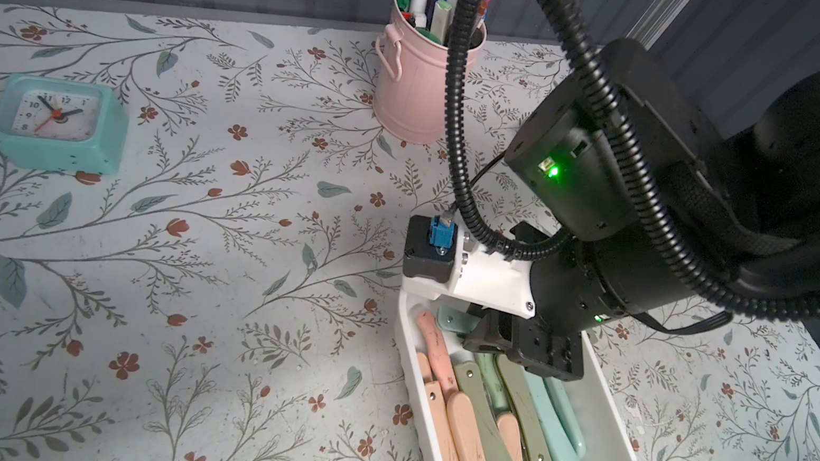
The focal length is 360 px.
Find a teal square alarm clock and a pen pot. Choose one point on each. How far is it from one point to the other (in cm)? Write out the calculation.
Teal square alarm clock: at (58, 128), depth ≈ 26.2 cm
Pen pot: at (414, 59), depth ≈ 33.4 cm
Difference across the image ≈ 27.2 cm
Depth difference = 33.4 − 26.2 = 7.2 cm
Straight-line distance = √(difference across the image² + depth difference²) = √(27.2² + 7.2²) = 28.1 cm
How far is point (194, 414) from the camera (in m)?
0.247
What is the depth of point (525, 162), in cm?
16.0
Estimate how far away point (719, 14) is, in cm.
61.5
